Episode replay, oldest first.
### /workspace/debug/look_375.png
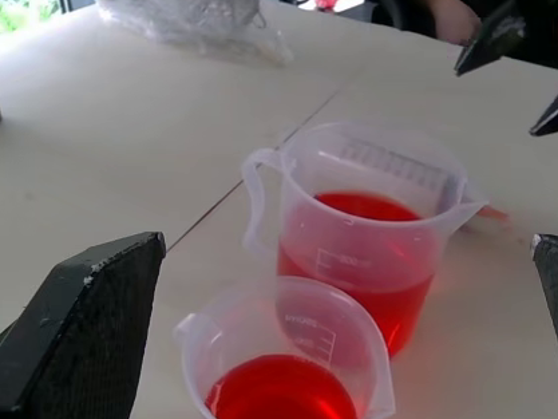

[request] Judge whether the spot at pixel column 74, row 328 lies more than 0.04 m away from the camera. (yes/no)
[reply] Yes
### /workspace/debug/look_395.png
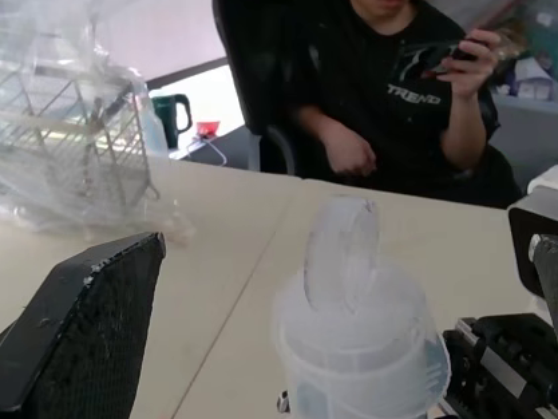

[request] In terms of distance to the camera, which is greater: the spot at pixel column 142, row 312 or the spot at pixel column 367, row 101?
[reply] The spot at pixel column 367, row 101
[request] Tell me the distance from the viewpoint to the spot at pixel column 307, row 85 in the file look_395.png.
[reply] Around 1.090 m
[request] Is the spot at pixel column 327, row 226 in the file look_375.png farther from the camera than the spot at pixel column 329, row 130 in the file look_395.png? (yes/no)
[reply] No
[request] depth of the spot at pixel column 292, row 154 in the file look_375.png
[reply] Around 0.285 m
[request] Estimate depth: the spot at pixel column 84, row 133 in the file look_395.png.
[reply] Around 0.456 m
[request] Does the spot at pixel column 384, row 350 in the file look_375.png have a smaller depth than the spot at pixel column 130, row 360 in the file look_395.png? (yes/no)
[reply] No
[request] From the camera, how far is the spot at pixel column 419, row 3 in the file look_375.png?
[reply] Around 1.055 m
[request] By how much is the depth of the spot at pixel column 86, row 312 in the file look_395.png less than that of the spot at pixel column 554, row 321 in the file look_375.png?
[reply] 0.020 m
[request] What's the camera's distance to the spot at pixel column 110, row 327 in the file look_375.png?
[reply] Around 0.075 m
